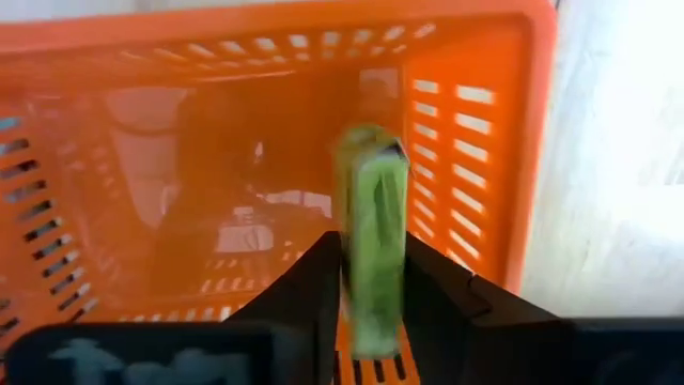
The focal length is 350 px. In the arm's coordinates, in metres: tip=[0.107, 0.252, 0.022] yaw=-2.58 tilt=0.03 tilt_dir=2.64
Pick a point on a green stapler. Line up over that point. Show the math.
Green stapler: at (372, 231)
Where the gripper would land: (373, 250)
Offset right in the picture: about -0.003 m
Offset up in the picture: about 0.020 m
Picture right, in the arm's axes = (cos(yaw), sin(yaw)) = (cos(-2.58), sin(-2.58)) = (-0.846, -0.533)
Picture up, in the arm's axes = (-sin(yaw), cos(yaw)) = (0.533, -0.846)
Move = offset right * picture right + offset up * picture up = -0.003 * (-0.846, -0.533) + 0.020 * (0.533, -0.846) = (0.013, -0.015) m
New position = tip + move = (0.107, 0.252) + (0.013, -0.015) = (0.120, 0.237) m
Distance to move = sqrt(0.013^2 + (-0.015)^2) = 0.01985 m
Lined up before moving (within 0.02 m)? 0.01985 < 0.02, so yes
